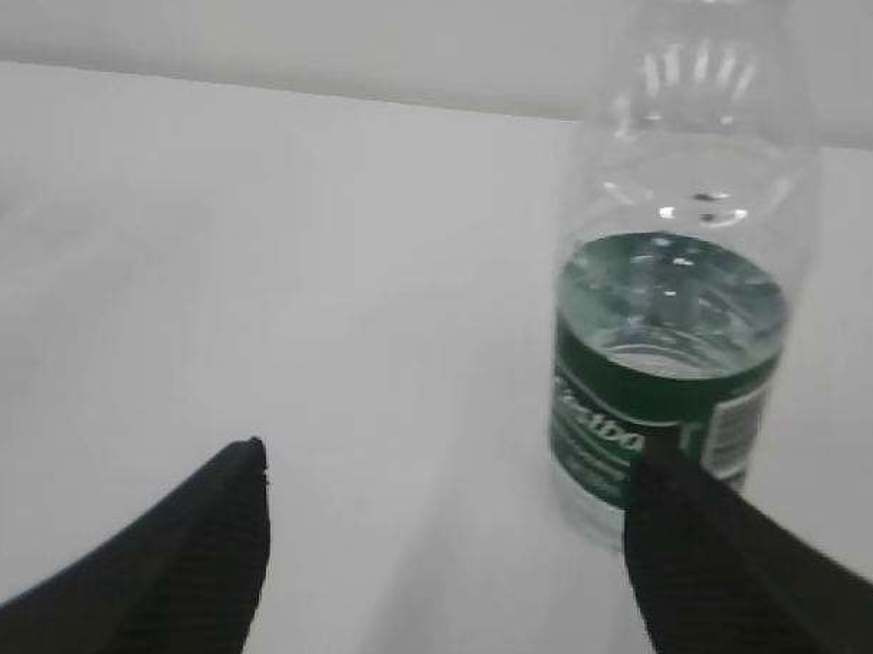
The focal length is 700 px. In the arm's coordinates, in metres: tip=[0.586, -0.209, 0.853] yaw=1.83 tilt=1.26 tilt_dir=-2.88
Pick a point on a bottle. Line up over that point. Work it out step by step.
Bottle: at (725, 85)
Going straight down, the gripper lands: below the image
Error right in the image ≈ 0.179 m
Error up in the image ≈ 0.342 m
Image right, in the arm's axes = (cos(yaw), sin(yaw)) = (cos(1.83), sin(1.83)) = (-0.256, 0.967)
Image up, in the arm's axes = (-sin(yaw), cos(yaw)) = (-0.967, -0.256)
Move = error right * image right + error up * image up = 0.179 * (-0.256, 0.967) + 0.342 * (-0.967, -0.256) = (-0.377, 0.086) m
Target = tip + move = (0.586, -0.209) + (-0.377, 0.086) = (0.209, -0.123) m
Length of the move = sqrt((-0.377)^2 + 0.086^2) = 0.387 m
Lined up to begin with (within 0.02 m)? 0.387 >= 0.02, so no
